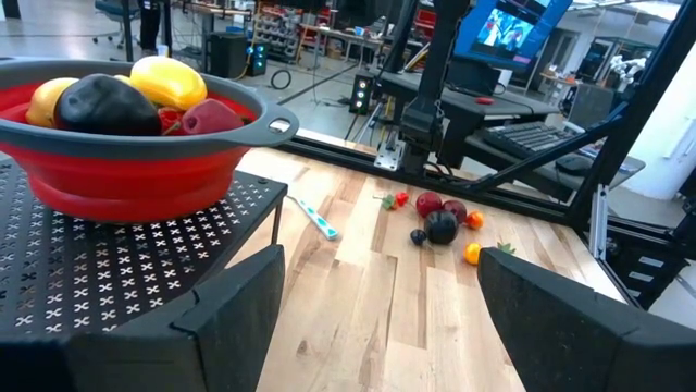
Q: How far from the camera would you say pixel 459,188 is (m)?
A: about 0.671 metres
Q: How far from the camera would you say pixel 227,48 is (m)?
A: about 3.113 metres
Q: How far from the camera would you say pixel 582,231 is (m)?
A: about 0.679 metres
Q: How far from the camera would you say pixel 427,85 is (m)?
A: about 0.629 metres
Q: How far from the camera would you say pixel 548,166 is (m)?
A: about 0.766 metres
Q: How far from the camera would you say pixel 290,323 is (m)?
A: about 0.361 metres
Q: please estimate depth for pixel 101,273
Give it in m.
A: about 0.200 metres
